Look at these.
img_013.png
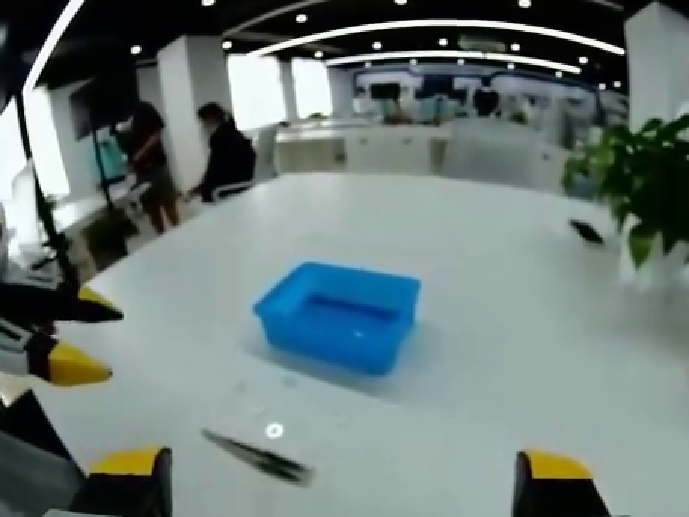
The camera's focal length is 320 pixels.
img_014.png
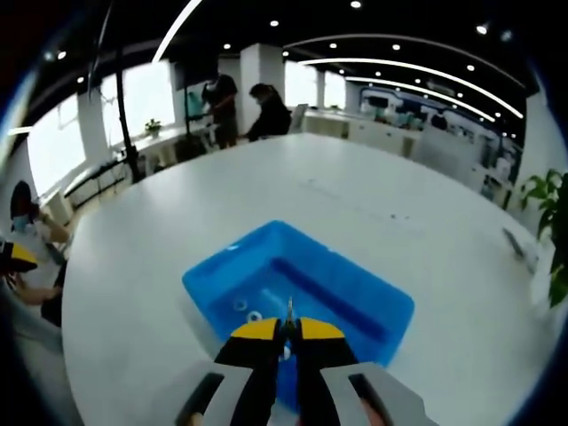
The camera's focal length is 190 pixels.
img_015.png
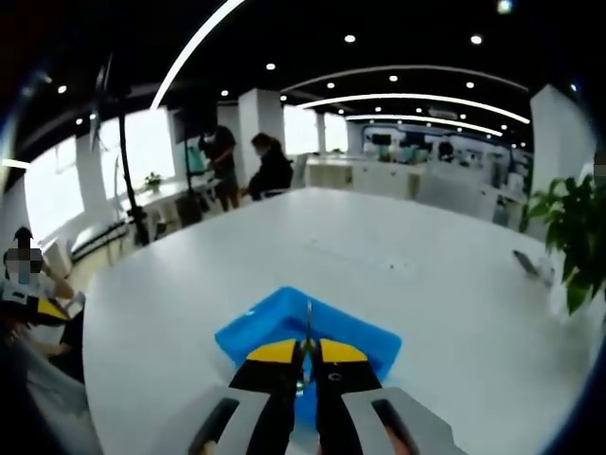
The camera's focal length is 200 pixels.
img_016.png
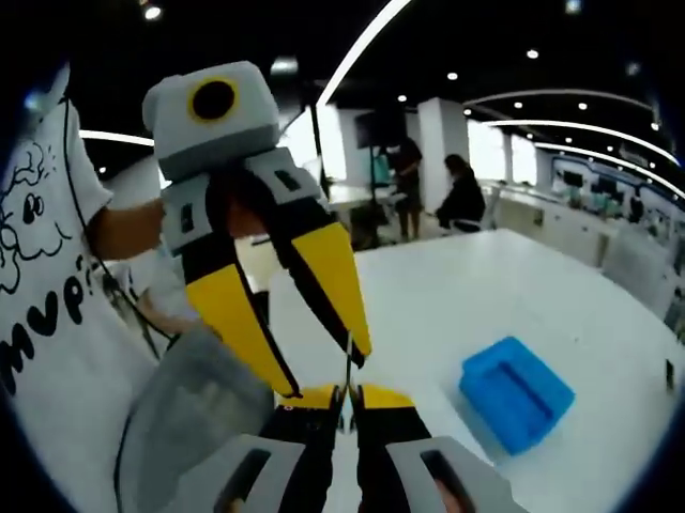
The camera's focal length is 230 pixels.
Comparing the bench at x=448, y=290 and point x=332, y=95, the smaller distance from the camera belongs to the bench at x=448, y=290.
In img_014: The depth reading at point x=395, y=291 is 13.3 cm.
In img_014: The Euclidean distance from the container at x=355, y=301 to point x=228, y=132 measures 250.4 cm.
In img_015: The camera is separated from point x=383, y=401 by 4.6 cm.
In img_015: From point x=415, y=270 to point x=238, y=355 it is 35.4 cm.
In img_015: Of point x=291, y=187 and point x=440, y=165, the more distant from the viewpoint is point x=291, y=187.
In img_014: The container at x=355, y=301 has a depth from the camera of 16.7 cm.
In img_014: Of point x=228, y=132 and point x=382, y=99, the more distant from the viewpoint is point x=382, y=99.
